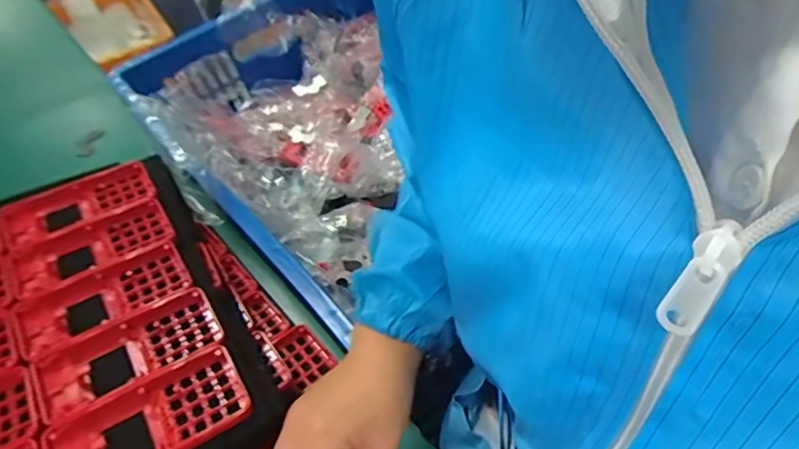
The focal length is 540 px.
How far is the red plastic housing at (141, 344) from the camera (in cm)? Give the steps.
Edge pixels: (39, 392), (212, 308)
Real size ≈ 14.4 cm
Apparent size = √((212 - 39)² + (392 - 308)²) = 192 px
Depth = focal length · real size / apparent size = 540 · 14.4 / 192 = 40.5 cm
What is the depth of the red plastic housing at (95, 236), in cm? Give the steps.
Edge pixels: (7, 280), (167, 215)
Real size ≈ 15.0 cm
Apparent size = √((167 - 7)² + (280 - 215)²) = 173 px
Depth = focal length · real size / apparent size = 540 · 15.0 / 173 = 46.8 cm
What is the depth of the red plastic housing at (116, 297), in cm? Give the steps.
Edge pixels: (15, 333), (181, 258)
Real size ≈ 14.7 cm
Apparent size = √((181 - 15)² + (333 - 258)²) = 182 px
Depth = focal length · real size / apparent size = 540 · 14.7 / 182 = 43.6 cm
